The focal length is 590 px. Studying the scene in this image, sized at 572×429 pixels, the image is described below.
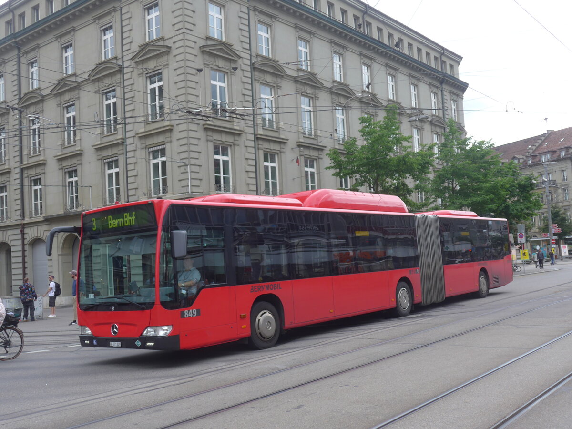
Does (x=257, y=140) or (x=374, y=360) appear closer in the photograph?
(x=374, y=360)

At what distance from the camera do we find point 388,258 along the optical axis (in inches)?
604

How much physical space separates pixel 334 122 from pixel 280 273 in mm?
22437

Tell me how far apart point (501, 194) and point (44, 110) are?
27563 mm

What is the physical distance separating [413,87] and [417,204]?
13430 millimetres

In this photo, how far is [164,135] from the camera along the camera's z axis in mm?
25438

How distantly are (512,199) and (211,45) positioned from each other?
1118 inches

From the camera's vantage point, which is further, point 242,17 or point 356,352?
point 242,17

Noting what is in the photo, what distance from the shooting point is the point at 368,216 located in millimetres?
14664

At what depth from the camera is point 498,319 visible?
1377 cm

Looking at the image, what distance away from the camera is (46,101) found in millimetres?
32219

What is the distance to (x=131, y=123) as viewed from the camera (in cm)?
2642

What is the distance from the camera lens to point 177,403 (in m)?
6.90

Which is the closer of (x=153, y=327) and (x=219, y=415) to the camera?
(x=219, y=415)

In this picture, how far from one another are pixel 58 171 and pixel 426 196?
72.2 feet

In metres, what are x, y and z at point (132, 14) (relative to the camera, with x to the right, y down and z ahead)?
(-7.00, -9.13, 27.08)

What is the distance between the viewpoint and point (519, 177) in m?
43.2

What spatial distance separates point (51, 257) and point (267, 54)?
50.6 feet

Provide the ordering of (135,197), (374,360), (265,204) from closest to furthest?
(374,360) < (265,204) < (135,197)

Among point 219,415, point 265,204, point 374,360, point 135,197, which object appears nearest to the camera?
point 219,415

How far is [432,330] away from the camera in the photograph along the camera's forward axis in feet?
41.1

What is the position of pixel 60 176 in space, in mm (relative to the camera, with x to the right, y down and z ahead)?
(-11857, -1995, 31219)

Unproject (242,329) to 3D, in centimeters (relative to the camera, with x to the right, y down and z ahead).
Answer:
(-78, 206, 1066)
